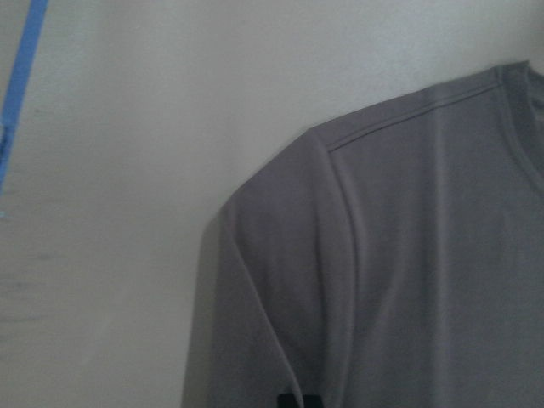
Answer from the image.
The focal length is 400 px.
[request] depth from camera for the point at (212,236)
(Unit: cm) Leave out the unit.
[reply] 22.4
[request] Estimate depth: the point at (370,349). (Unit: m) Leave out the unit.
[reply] 0.224
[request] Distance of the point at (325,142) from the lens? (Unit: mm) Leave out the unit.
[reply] 241
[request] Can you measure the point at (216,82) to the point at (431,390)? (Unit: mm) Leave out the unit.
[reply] 219
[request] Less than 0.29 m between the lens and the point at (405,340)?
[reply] yes
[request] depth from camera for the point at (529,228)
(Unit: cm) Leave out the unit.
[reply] 24.9
